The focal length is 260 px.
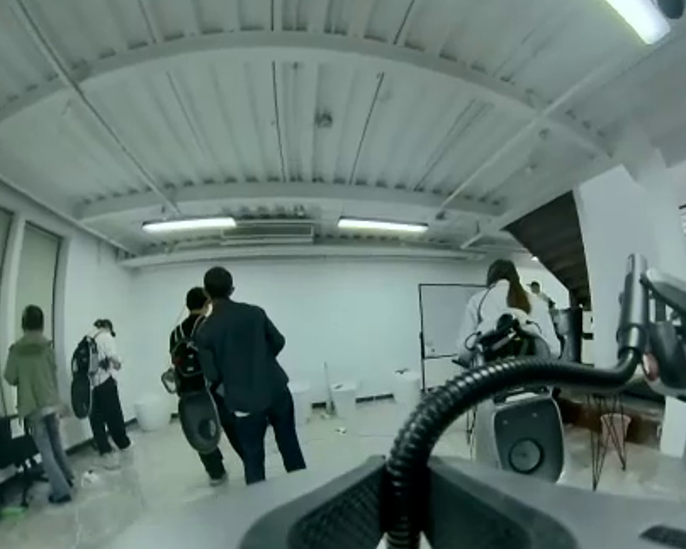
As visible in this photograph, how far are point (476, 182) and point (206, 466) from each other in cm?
394.3

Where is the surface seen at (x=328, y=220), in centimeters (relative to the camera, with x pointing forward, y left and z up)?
(376.2, 21.2, 77.2)

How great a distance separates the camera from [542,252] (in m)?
3.293

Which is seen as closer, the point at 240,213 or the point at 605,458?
the point at 605,458

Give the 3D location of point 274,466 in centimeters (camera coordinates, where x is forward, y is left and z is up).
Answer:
(194.4, 71.4, -168.3)

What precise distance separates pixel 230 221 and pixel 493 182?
3075 millimetres

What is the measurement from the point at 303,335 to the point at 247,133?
2758 millimetres

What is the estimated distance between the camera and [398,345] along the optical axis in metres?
3.990

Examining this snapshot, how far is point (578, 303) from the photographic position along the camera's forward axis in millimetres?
3244

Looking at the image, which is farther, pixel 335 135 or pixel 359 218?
pixel 359 218

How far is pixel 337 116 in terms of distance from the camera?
2019mm

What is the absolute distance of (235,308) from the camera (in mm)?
1508

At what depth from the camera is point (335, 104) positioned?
1.895m

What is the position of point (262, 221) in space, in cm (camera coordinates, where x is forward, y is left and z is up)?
(340.1, 103.5, 68.5)

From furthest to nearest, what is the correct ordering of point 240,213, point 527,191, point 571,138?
point 240,213 > point 527,191 > point 571,138

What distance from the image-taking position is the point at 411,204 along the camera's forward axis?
9.866 feet

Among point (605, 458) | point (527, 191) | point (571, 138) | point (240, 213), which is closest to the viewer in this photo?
point (605, 458)

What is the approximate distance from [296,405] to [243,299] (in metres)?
1.816

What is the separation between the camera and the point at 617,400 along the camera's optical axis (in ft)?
4.312

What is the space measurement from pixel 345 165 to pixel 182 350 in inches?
87.39

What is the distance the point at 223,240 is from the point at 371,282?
7.580 feet

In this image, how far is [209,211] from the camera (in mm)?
3161

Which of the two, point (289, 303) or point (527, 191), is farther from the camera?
point (289, 303)
